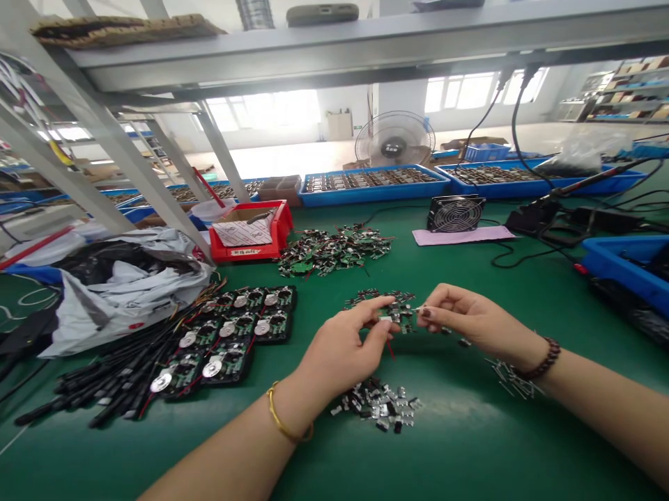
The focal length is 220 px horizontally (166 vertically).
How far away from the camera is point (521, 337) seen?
0.719ft

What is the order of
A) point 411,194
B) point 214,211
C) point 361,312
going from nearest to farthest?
point 361,312
point 214,211
point 411,194

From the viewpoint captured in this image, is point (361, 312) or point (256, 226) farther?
point (256, 226)

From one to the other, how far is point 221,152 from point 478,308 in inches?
29.74

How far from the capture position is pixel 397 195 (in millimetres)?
821

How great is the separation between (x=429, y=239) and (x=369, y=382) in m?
0.430

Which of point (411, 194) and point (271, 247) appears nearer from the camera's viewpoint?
point (271, 247)

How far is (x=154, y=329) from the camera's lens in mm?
395

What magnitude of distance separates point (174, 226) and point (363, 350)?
458 millimetres

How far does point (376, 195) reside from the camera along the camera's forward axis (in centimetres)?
82.2

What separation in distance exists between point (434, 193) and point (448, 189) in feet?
0.189

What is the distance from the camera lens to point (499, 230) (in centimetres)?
56.8

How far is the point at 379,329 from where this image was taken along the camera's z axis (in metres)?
0.249

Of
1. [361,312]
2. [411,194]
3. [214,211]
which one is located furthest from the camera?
[411,194]

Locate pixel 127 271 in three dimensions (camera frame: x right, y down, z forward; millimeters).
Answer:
(-378, 50, 419)

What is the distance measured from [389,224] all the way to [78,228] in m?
0.874

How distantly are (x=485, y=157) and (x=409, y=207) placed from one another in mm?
3260

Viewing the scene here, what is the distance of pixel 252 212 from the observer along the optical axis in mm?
619

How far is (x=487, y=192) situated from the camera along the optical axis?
75.6cm

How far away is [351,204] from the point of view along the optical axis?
0.863 metres

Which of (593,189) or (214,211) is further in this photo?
(214,211)

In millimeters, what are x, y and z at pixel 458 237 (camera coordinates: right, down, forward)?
(314, -43, 558)

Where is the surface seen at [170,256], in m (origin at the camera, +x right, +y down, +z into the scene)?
(-0.298, 0.015, 0.415)
